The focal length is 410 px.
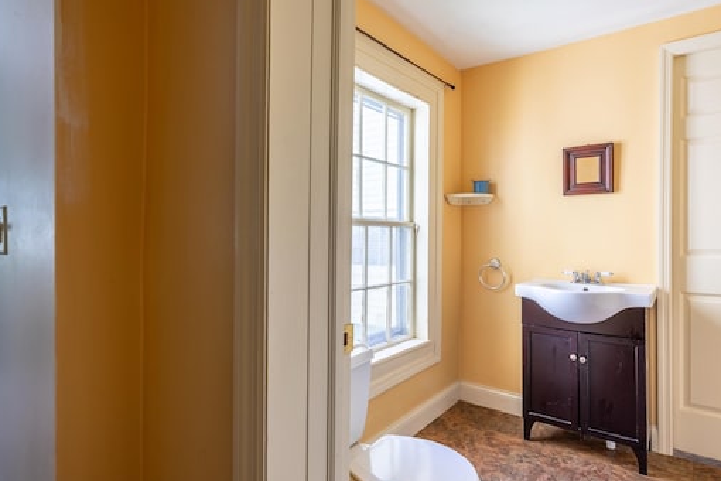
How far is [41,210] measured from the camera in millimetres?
727

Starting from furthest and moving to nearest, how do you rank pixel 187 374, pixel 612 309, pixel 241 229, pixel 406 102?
1. pixel 406 102
2. pixel 612 309
3. pixel 187 374
4. pixel 241 229

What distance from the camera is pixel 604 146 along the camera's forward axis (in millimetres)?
2350

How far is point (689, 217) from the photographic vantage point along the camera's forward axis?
2190 millimetres

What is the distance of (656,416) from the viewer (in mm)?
2256

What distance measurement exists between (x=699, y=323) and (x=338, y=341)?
2.32 metres

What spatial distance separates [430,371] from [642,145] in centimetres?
173

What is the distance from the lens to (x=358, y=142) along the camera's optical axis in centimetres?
211

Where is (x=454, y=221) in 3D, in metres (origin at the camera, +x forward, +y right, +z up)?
(2.77, 0.62, 0.13)

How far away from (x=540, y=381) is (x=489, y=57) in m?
1.96

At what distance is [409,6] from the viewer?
2026 millimetres

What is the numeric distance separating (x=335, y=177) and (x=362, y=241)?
1.48m

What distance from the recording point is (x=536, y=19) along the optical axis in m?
2.17

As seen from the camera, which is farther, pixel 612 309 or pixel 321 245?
pixel 612 309

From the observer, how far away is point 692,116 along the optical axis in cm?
218

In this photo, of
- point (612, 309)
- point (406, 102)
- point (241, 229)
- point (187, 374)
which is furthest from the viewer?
point (406, 102)

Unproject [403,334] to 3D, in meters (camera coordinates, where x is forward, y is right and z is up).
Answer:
(2.49, 0.25, -0.57)

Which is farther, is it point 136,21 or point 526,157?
point 526,157

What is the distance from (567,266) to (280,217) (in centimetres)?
234

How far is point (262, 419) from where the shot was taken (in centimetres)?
57

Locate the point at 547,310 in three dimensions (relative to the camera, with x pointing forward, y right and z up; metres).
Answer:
(2.20, 0.98, -0.37)

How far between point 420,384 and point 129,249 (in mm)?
2020

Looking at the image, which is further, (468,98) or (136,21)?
(468,98)
